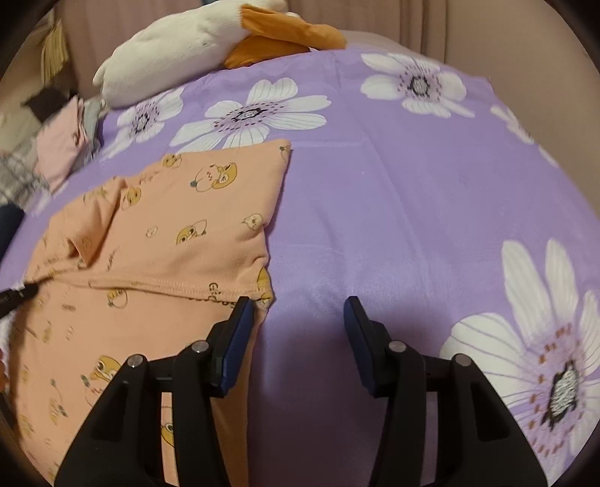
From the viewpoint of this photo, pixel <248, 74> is 0.342 meters away.
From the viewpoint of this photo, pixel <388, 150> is 0.203 meters away.
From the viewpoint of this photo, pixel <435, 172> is 0.178 meters away.
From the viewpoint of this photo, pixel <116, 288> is 0.127 meters away.
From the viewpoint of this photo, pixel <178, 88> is 0.359 meters away.
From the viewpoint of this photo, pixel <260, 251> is 0.133 meters away.
